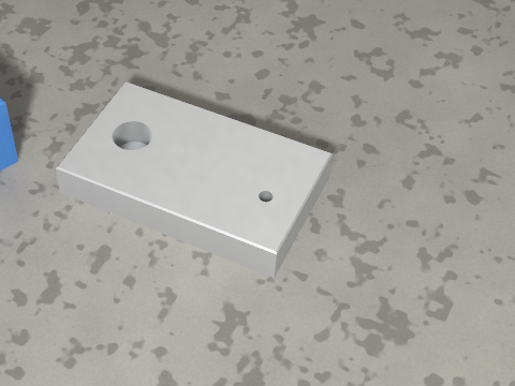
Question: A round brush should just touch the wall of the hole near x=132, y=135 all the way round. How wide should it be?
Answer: Around 1.2 centimetres

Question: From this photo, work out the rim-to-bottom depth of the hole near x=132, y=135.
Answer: Around 0.9 centimetres

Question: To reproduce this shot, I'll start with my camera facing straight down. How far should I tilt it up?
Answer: Around 41 deg

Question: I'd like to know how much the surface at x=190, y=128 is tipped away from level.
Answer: Around 0 deg

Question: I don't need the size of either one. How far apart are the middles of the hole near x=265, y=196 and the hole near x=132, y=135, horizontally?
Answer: Around 4.6 centimetres

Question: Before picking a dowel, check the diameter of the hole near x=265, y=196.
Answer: Around 0.4 centimetres

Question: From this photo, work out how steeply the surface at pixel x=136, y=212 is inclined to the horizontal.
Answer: Around 90 deg

